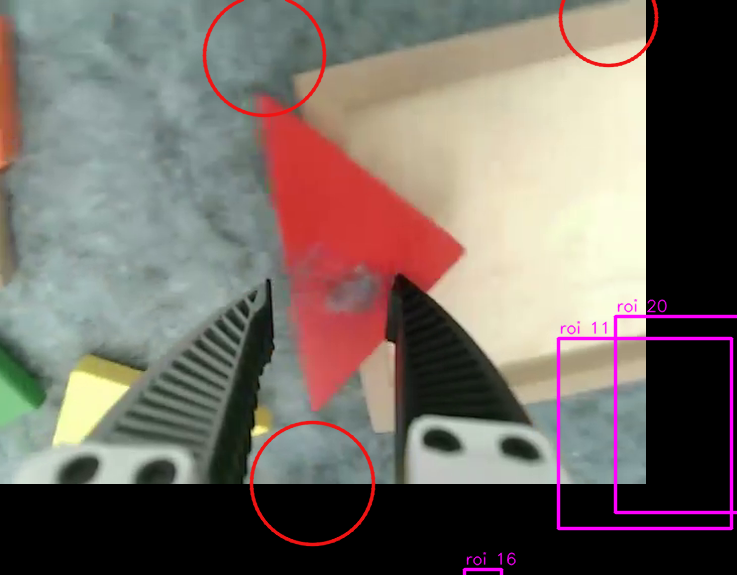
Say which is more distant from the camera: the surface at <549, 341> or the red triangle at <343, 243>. The surface at <549, 341>.
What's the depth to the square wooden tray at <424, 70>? 12.2 cm.
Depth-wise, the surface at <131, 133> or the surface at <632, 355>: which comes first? The surface at <131, 133>.
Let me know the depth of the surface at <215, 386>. 8.9 cm.
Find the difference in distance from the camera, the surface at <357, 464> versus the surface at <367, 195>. 6.2 cm.
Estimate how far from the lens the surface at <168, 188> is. 13.3 cm.
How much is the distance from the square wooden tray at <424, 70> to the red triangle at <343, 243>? 5.1 cm.
